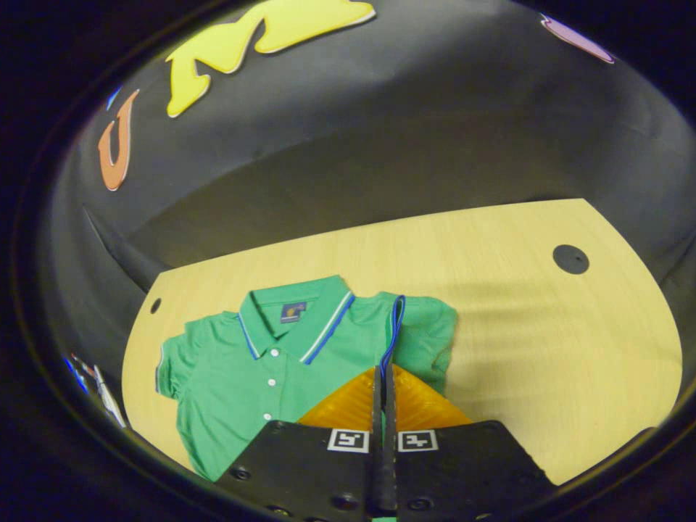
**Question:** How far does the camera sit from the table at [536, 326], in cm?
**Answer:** 17 cm.

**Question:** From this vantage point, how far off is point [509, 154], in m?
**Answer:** 0.22 m.

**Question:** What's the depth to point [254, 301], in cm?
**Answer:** 32 cm.

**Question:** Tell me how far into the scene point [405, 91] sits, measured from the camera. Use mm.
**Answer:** 177 mm.

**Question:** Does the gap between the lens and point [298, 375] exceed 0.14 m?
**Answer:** Yes.

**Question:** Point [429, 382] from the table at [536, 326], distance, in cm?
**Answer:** 13 cm.

